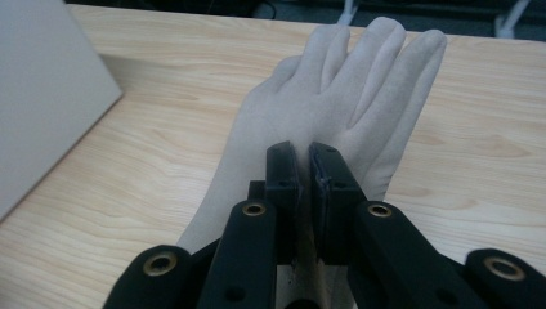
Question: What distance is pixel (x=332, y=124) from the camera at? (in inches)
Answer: 4.0 inches

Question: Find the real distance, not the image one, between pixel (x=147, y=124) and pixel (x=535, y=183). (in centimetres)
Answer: 36.7 centimetres

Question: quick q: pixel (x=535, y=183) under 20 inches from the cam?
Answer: yes

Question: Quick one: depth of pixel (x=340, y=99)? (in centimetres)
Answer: 10.4 centimetres

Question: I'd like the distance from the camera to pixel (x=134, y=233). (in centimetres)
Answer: 23.1 centimetres

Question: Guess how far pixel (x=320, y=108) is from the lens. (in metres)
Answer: 0.103 metres

